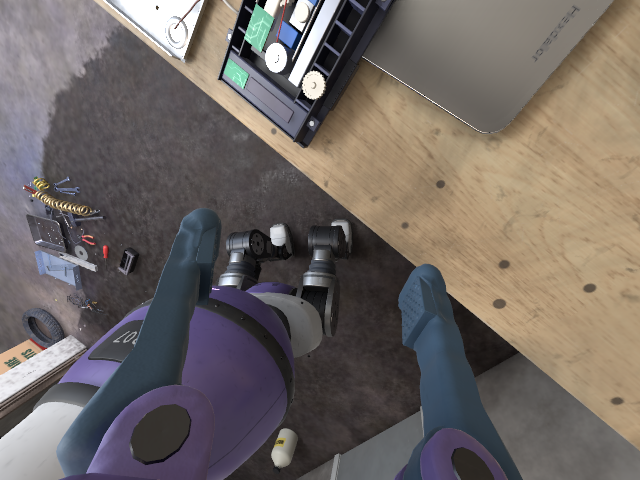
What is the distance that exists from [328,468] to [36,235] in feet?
9.19

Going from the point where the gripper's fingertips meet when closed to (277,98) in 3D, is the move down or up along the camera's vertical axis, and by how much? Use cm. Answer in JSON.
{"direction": "up", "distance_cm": 16.0}

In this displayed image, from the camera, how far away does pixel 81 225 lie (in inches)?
69.26

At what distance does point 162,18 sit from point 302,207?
100.7 centimetres

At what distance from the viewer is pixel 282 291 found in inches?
31.85

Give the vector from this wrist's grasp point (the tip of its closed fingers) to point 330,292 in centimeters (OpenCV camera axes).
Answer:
(3.5, 15.6, 65.7)

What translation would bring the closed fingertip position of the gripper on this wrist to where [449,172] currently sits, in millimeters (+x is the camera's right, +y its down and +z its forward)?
(144, -85, 140)

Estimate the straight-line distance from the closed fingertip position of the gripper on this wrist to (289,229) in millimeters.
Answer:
1219

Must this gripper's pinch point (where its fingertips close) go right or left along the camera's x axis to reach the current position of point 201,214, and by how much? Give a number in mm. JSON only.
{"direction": "left", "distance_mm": 52}

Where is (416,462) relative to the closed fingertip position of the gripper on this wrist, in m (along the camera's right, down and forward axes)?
(0.025, 0.044, -0.075)

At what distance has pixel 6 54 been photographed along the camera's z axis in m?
1.46

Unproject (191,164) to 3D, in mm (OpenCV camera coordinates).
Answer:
(-709, -416, 1378)

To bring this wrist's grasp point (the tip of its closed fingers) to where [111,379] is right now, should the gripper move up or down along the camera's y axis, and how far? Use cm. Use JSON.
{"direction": "down", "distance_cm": 1.9}

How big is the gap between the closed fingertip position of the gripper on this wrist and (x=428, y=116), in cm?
22.2

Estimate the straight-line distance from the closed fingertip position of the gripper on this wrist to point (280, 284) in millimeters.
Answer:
736

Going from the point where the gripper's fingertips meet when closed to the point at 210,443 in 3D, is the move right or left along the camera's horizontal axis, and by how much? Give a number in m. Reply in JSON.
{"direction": "left", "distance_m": 0.019}

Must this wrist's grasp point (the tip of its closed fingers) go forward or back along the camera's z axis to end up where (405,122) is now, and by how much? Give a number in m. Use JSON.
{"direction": "forward", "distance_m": 0.135}

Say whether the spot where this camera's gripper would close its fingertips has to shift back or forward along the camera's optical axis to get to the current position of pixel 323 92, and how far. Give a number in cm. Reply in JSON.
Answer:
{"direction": "forward", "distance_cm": 10.7}

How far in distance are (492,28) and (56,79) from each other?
217.1cm

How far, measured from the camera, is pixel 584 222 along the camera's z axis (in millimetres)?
259
